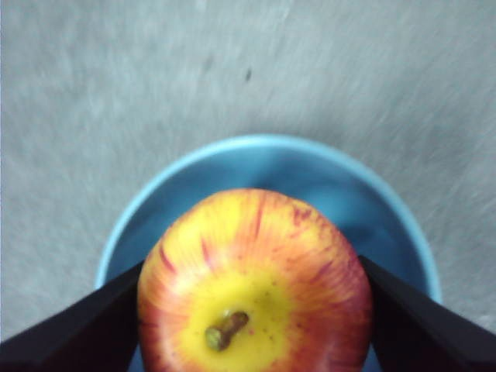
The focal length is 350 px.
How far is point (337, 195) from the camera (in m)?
0.15
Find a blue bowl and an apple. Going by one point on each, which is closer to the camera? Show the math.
Blue bowl: at (300, 168), depth: about 14.9 cm
Apple: at (252, 284), depth: about 8.3 cm
Comparison: 8.3 < 14.9
Answer: apple
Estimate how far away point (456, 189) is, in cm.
18.7
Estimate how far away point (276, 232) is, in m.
0.09
